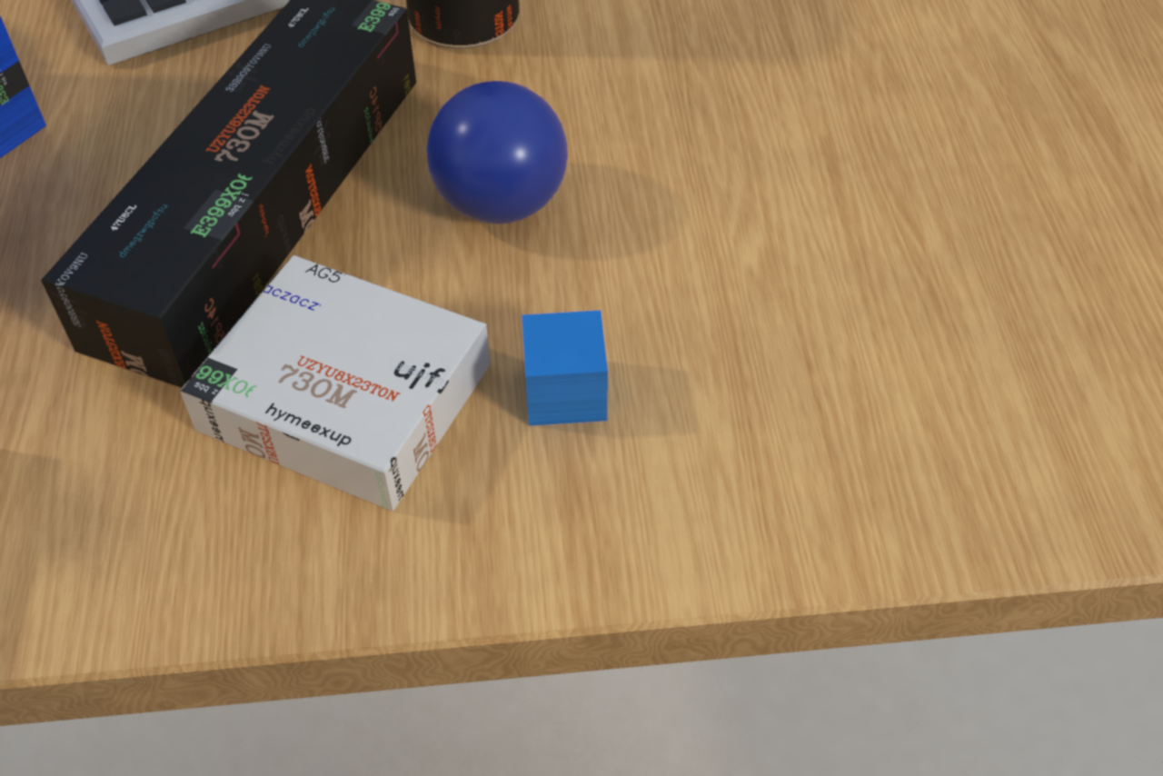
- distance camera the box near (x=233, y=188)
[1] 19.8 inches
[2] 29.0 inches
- 1
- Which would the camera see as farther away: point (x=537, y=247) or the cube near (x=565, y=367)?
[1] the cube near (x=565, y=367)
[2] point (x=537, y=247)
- 2
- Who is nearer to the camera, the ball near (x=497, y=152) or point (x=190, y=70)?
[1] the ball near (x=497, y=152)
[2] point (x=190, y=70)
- 1
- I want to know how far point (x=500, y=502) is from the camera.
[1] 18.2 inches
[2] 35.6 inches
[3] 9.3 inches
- 1
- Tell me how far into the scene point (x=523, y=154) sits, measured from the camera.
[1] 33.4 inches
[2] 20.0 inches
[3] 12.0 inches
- 2
